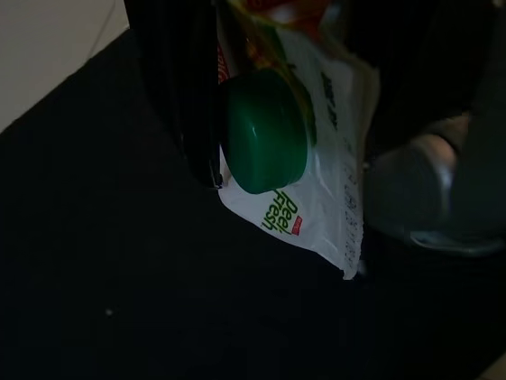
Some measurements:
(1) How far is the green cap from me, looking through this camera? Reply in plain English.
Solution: Along the camera's viewing axis, the green cap is 3.0 inches out.
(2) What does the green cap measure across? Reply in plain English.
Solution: A grasp on the green cap requires a jaw opening of about 0.8 inches.
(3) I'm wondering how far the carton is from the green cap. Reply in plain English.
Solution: As the crow flies, the green cap to the carton is 0.5 inches.
